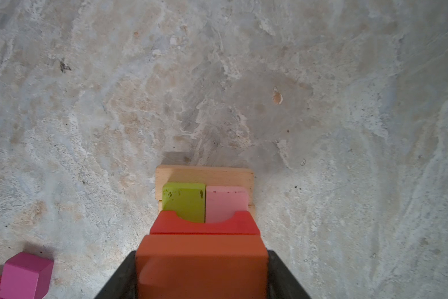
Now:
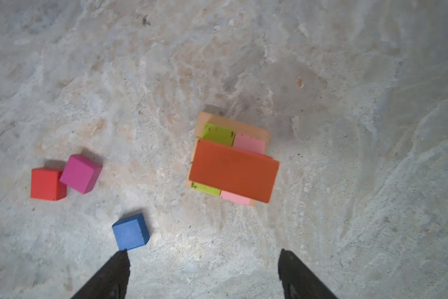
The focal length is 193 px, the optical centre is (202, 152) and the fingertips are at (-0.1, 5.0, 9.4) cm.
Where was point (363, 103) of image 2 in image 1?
[364, 102]
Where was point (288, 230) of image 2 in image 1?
[302, 283]
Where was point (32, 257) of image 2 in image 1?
out of view
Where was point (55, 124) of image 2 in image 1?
out of view
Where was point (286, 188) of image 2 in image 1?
[289, 233]
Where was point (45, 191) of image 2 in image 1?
out of view
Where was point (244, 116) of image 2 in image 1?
[216, 155]
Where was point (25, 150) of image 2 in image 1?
out of view
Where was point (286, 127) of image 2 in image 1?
[272, 157]
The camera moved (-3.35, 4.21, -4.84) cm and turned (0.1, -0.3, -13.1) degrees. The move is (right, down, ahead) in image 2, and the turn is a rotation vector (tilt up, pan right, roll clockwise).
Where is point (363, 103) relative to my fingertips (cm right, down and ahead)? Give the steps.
Match in image 1: (364, 102)
Lens distortion: small
Without the rotation = (364, 102) rotated by (-0.1, 0.3, 13.1) degrees = (373, 140)
Disparity in y = 140 - 103 = 37 px
Pixels from centre = 140 - 152 = -12 px
Depth = (focal length * move down - pixels from centre * move ahead) / disparity = (193 * 4.21 - (-12) * (-4.84)) / 37 = (812.53 - 58.08) / 37 = 754.45 / 37 = 20.4 cm
Right of the camera ≈ 17.1 cm
Down from the camera ≈ -4.9 cm
Offset = (right, down, depth) - fingertips = (17.1, -4.9, 20.4) - (-0.1, 5.0, 9.4) = (17.2, -9.9, 11.0) cm
If I closed now, would that point be between the fingertips? no
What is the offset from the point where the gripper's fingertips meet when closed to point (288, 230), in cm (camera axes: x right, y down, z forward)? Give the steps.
Match in image 1: (302, 283)
Lens distortion: small
Without the rotation = (302, 283) rotated by (-0.1, 0.3, 13.1) degrees = (271, 303)
Disparity in y = 303 - 230 = 73 px
Pixels from centre = 303 - 152 = 151 px
Depth = (focal length * move down - pixels from centre * move ahead) / disparity = (193 * 4.21 - 151 * (-4.84)) / 73 = (812.53 - (-730.84)) / 73 = 1543.37 / 73 = 21.1 cm
Right of the camera ≈ 9.4 cm
Down from the camera ≈ 8.0 cm
Offset = (right, down, depth) - fingertips = (9.4, 8.0, 21.1) - (-0.1, 5.0, 9.4) = (9.5, 3.0, 11.7) cm
If I closed now, would that point be between the fingertips? no
